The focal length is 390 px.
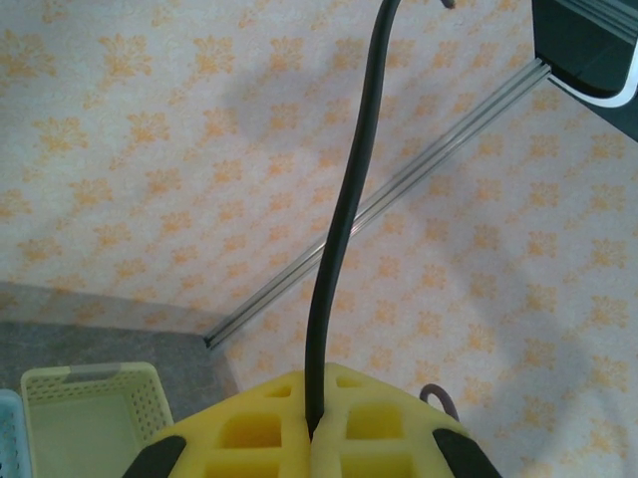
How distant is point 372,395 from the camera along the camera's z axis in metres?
0.074

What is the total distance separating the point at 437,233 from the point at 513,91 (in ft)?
1.026

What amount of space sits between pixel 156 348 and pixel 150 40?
61.3 cm

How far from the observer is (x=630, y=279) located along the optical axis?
619mm

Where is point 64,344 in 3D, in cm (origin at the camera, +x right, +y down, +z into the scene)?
(-42.5, 17.7, 66.1)

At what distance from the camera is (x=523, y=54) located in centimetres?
72.3

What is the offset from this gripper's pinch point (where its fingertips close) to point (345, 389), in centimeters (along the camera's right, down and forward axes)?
(0.5, -0.5, -1.6)

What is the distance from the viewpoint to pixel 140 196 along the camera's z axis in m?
0.564

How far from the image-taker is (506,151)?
2.490ft

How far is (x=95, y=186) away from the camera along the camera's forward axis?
0.517 meters

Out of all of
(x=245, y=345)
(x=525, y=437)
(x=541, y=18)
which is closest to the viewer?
(x=525, y=437)

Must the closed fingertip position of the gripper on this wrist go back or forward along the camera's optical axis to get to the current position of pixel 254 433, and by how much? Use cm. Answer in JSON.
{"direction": "back", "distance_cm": 2.1}

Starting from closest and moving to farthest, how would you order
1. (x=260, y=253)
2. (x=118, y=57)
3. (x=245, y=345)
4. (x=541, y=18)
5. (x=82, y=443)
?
1. (x=118, y=57)
2. (x=82, y=443)
3. (x=260, y=253)
4. (x=245, y=345)
5. (x=541, y=18)

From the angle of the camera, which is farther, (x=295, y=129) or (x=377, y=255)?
(x=377, y=255)

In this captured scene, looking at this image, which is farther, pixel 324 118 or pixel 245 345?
pixel 245 345

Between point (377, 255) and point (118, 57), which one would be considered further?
point (377, 255)

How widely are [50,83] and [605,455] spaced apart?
2.889 ft

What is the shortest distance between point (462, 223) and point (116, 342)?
0.709m

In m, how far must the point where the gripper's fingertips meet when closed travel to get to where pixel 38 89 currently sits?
0.456

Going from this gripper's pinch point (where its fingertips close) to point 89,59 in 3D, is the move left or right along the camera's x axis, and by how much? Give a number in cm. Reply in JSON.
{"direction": "left", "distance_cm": 23.1}

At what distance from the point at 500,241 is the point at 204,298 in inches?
24.20

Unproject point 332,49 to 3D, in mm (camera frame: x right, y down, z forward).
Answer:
(25, -256, 524)

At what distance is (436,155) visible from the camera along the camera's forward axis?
80.6 cm

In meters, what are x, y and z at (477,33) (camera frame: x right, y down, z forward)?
(0.262, -0.332, 0.625)

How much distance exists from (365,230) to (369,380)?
2.624 ft

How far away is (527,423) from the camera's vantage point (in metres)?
0.643

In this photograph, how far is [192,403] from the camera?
0.793m
